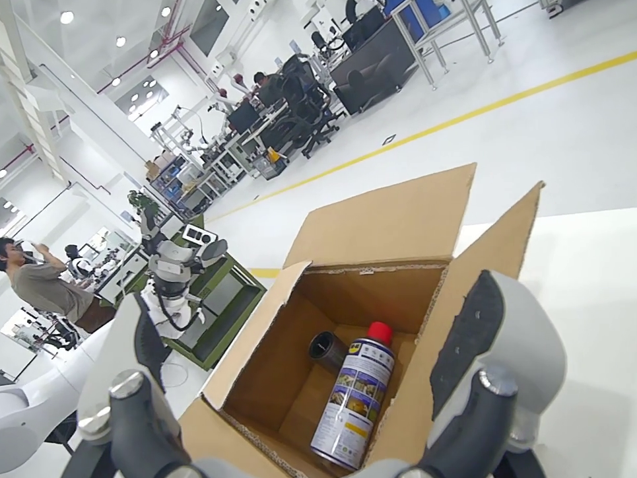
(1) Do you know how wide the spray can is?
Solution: about 0.065 meters
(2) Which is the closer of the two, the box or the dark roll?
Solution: the box
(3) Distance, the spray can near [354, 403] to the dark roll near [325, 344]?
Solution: about 0.117 meters
